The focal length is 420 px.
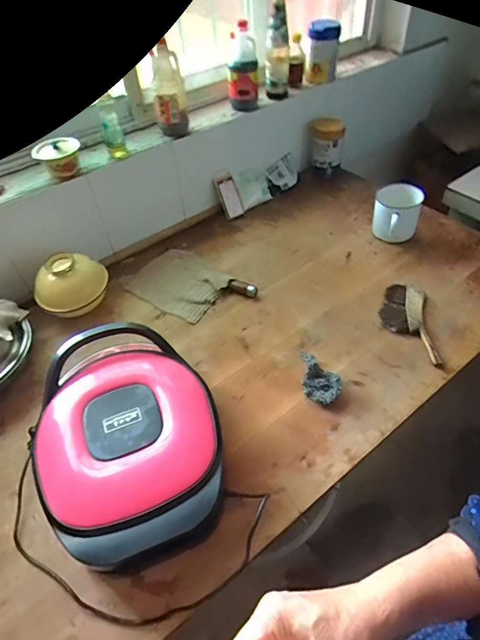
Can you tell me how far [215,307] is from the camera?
43.38 inches

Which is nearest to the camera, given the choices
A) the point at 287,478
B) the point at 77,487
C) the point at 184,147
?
the point at 77,487

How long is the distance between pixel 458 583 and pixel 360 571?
1.161m

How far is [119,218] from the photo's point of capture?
1.247 metres

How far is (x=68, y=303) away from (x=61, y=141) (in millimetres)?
414

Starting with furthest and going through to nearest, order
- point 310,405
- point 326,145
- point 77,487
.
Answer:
point 326,145 > point 310,405 > point 77,487

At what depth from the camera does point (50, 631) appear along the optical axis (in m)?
0.662

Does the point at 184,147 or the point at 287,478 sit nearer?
the point at 287,478

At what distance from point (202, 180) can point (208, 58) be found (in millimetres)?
402

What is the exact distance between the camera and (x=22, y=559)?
2.395 ft

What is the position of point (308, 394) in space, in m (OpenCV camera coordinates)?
(0.148, 0.162, 0.903)

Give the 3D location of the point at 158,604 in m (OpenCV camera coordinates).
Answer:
(-0.134, 0.468, 0.685)

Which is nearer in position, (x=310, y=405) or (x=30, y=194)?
(x=310, y=405)

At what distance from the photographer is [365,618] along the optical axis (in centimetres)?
31.9

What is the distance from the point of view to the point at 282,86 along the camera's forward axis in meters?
1.427

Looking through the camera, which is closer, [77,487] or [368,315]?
[77,487]

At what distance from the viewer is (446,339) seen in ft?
3.317

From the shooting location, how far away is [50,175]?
1.085 m

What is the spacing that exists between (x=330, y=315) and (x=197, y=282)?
368 millimetres

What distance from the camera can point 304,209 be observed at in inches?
57.00

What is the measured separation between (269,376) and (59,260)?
23.26 inches

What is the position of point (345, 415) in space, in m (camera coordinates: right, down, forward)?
(0.222, 0.201, 0.882)

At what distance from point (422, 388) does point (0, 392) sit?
3.171 feet
